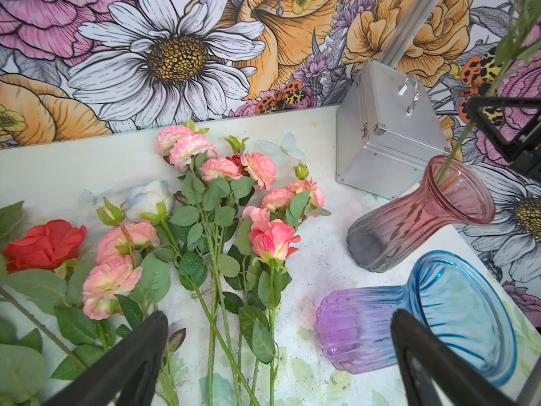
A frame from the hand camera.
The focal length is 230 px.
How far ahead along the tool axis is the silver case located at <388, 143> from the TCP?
36.9 centimeters
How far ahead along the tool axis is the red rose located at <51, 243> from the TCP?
16.6 centimeters
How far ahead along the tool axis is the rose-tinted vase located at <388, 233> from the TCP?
25.1 centimeters
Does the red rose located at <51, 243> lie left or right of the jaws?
left
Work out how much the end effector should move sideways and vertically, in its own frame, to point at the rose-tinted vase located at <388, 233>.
right: 17.6 centimeters, down: 13.7 centimeters
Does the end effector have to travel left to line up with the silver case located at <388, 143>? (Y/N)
N
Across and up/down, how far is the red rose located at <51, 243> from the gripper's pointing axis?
left: 28.6 centimeters, down: 9.0 centimeters
